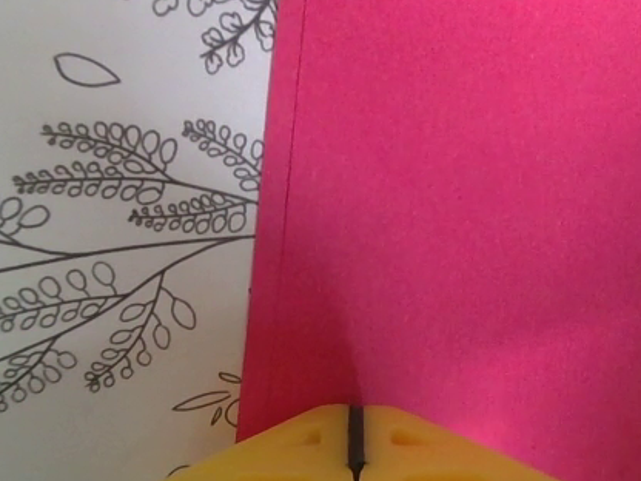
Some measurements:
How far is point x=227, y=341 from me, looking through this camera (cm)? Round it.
~9cm
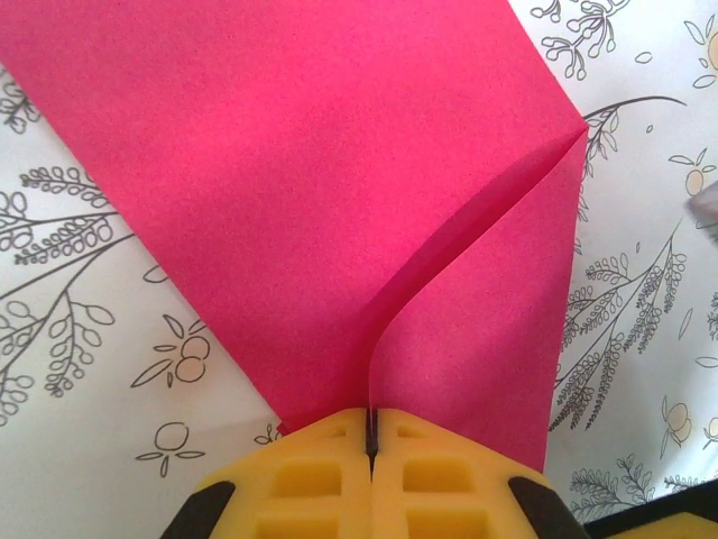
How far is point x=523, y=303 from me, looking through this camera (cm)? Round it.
~10cm
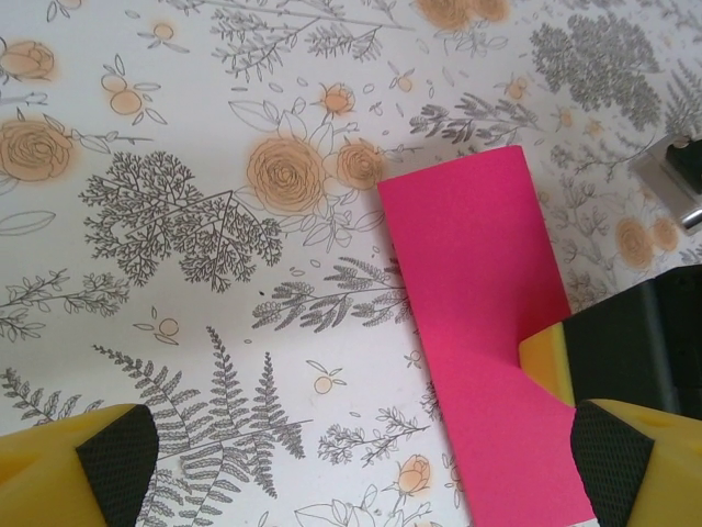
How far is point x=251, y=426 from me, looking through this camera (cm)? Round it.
~19cm
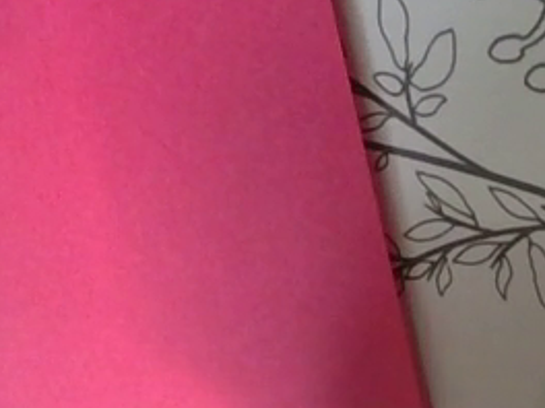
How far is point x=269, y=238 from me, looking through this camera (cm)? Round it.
~10cm
